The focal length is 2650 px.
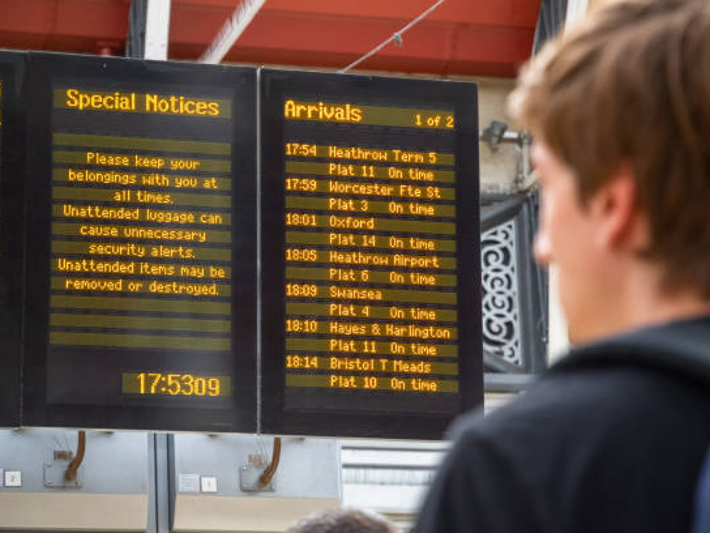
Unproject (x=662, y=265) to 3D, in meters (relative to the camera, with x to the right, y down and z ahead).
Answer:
(0.23, 0.00, 1.96)

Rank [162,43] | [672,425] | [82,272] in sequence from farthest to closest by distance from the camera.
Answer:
1. [162,43]
2. [82,272]
3. [672,425]

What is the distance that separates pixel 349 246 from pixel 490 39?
7.47 m

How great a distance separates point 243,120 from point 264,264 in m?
0.66

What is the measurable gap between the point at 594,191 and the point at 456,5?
15.7m

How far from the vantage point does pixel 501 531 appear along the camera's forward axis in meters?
1.73

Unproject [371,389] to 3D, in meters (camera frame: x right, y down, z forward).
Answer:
(0.06, 0.48, 10.23)

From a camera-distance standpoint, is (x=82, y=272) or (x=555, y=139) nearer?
(x=555, y=139)

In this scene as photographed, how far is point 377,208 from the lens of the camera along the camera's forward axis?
1066 cm

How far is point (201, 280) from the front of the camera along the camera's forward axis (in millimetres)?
10213

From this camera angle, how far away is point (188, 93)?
10662 mm

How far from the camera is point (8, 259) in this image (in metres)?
10.1

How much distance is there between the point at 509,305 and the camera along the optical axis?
17528mm

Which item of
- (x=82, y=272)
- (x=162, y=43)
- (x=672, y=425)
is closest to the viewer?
(x=672, y=425)

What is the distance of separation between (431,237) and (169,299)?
3.88ft

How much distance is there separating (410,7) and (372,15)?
26cm

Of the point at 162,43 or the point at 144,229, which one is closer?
the point at 144,229

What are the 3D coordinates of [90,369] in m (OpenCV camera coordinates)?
(-0.98, 0.38, 9.86)

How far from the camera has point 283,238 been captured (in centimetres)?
1045

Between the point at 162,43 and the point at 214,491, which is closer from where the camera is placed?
the point at 214,491

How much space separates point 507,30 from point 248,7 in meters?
4.25

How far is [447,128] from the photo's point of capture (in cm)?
1102

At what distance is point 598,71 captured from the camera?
195 centimetres
